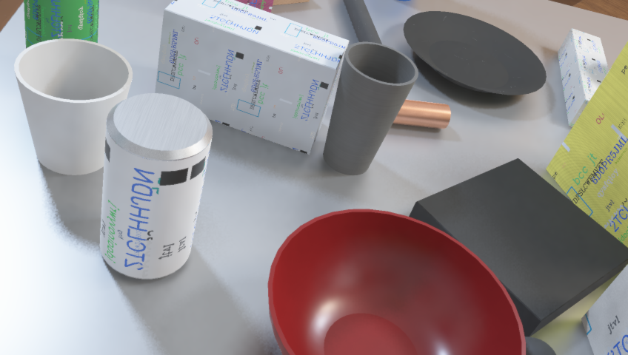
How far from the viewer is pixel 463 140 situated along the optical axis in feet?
2.32

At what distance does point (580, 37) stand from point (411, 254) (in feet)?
1.80

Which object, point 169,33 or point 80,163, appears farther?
point 169,33

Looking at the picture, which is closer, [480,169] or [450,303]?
[450,303]

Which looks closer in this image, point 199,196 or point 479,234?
point 199,196

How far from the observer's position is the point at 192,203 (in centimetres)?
43.7

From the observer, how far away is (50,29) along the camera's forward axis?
1.781 feet

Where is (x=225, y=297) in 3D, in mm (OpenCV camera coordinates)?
(-64, 87, 476)

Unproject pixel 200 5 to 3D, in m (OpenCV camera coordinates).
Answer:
(-0.101, -0.153, 0.583)

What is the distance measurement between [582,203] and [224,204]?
36.4cm

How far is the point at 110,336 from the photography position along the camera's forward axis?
1.409ft

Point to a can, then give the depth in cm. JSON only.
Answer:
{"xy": [152, 183], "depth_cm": 40.4}

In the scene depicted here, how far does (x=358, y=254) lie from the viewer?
49.9 cm

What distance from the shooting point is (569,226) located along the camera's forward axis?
600mm

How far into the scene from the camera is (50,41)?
1.686ft

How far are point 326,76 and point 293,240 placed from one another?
0.575 ft

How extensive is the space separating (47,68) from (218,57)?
142 millimetres

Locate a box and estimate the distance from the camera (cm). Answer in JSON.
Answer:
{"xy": [249, 69], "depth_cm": 57.9}

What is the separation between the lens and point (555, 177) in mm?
693
